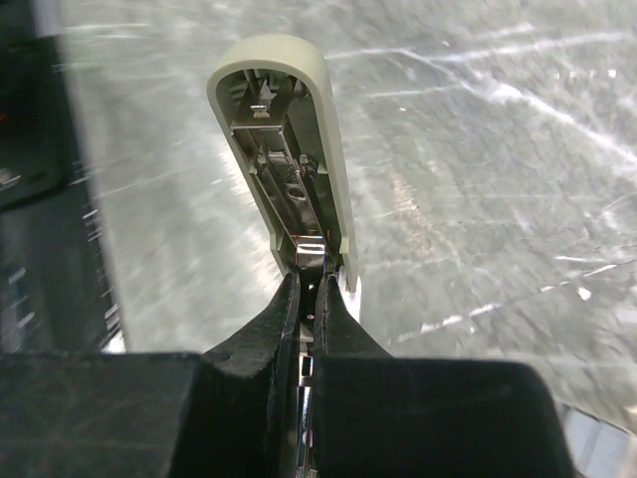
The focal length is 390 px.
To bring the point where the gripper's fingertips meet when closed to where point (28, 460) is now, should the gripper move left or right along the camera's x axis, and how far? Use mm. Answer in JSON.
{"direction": "left", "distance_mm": 17}

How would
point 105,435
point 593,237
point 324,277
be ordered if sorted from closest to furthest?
point 105,435 < point 324,277 < point 593,237

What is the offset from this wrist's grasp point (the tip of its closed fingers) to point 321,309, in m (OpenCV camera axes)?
(0.004, 0.001, -0.041)

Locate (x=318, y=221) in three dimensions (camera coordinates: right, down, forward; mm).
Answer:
(-2, -5, 127)

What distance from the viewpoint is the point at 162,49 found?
267mm

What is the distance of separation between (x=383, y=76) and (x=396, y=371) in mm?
237

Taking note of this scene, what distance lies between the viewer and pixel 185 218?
24.3 centimetres

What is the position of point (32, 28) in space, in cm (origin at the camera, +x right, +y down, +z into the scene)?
(-20.8, -14.8, 27.5)

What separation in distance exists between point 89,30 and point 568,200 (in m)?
0.336

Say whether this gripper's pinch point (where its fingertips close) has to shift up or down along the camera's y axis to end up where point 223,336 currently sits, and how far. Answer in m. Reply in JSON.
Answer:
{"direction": "down", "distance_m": 0.039}

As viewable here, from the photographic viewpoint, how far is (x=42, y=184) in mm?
254

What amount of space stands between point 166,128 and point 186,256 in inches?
3.41

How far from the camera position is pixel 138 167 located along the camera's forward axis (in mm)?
254

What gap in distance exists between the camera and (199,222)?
241mm

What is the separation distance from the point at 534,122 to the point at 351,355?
206mm

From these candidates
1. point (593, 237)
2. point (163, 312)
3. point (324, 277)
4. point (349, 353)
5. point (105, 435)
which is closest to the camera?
point (105, 435)

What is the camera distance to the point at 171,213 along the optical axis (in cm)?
24.5

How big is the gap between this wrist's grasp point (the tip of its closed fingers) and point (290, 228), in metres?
0.027

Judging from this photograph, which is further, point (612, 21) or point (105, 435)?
point (612, 21)

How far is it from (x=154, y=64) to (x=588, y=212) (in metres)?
0.285

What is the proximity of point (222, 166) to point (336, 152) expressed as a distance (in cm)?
15.7

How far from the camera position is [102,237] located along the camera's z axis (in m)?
0.248

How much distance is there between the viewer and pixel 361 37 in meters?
0.248

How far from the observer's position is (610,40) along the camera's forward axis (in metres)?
0.226

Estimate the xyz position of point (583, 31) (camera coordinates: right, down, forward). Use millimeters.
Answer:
(152, -121, 229)

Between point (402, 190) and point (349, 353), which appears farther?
point (402, 190)

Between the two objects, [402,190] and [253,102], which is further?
[402,190]
